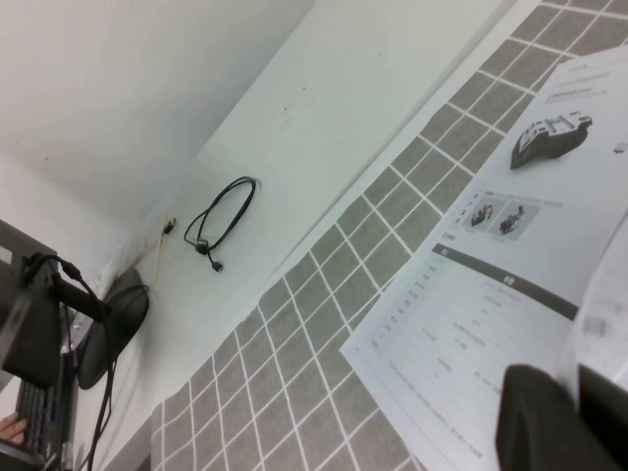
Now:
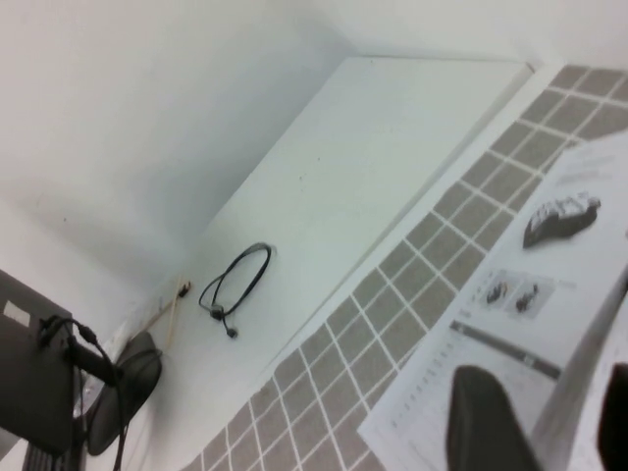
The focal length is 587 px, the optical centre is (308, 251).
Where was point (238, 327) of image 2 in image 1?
[224, 260]
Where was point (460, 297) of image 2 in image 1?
[445, 221]
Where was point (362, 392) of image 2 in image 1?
[346, 316]
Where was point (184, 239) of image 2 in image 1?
[170, 176]
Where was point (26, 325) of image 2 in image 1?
[9, 262]
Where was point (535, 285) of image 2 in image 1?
[520, 206]
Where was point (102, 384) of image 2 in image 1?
[91, 320]
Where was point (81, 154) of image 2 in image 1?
[59, 87]
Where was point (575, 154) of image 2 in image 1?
[568, 70]
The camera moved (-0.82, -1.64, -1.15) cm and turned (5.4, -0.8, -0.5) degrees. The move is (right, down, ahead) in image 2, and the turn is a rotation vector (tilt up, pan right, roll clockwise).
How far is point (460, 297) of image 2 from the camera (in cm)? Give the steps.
Match in image 1: (445, 221)
Lens distortion: small
Corrected for the turn = (445, 221) rotated by (-5.4, 0.8, 0.5) degrees = (454, 278)
Shift in y = 278 - 297 = -19 px
Pixels from centre = 278 - 251 = 27 px
Depth = (focal length · move down - pixels from centre · move ahead) / shift = (587 · (-1.64) - 27 · (-1.15)) / (-19) = (-962.68 - (-31.05)) / (-19) = -931.63 / (-19) = 49.0 cm
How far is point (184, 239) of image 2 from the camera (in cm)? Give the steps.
Match in image 1: (170, 176)
Lens distortion: small
Corrected for the turn = (170, 176) rotated by (-5.4, 0.8, 0.5) degrees = (180, 231)
Shift in y = 231 - 239 = -8 px, too small to triangulate
Depth ≈ 131.8 cm
